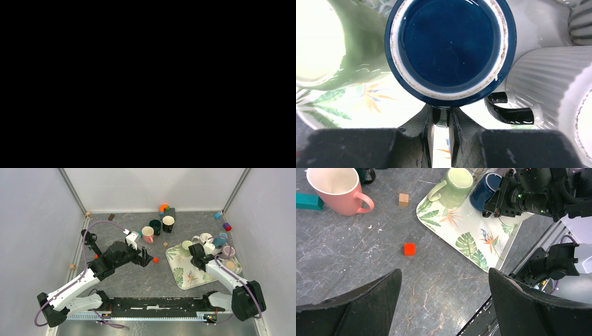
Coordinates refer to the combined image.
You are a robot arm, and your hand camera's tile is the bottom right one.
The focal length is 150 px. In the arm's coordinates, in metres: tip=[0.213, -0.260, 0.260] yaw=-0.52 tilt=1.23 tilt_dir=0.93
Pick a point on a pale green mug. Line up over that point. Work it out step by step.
Pale green mug: pixel (454, 183)
Spot straight below the gripper: (413, 291)
Error right in the picture ≈ 0.075 m
Error up in the picture ≈ 0.261 m
Picture right, in the arm's axes = (cos(yaw), sin(yaw)) = (cos(-0.52), sin(-0.52)) = (0.868, -0.497)
Picture up, in the arm's axes = (-sin(yaw), cos(yaw)) = (0.497, 0.868)
Move = error right · picture right + error up · picture up = 0.075 · (0.868, -0.497) + 0.261 · (0.497, 0.868) = (0.195, 0.189) m
Goal = tip + move = (0.213, -0.260) + (0.195, 0.189) = (0.408, -0.071) m
Length of the move = √(0.195² + 0.189²) = 0.272 m
Lined up to begin with (within 0.02 m)? 0.272 ≥ 0.02, so no
